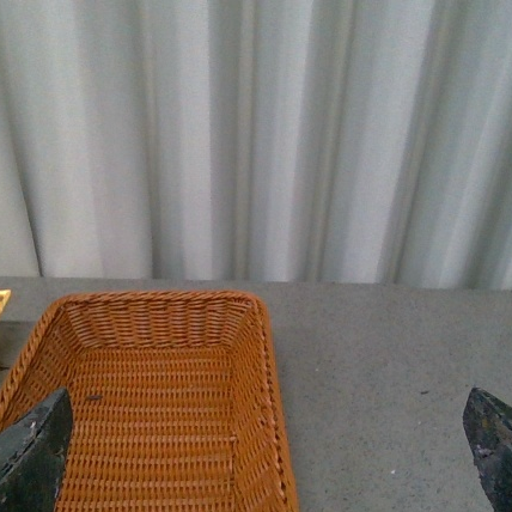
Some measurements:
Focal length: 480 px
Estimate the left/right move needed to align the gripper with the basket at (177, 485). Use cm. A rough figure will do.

left by 4

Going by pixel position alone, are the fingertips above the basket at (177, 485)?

yes

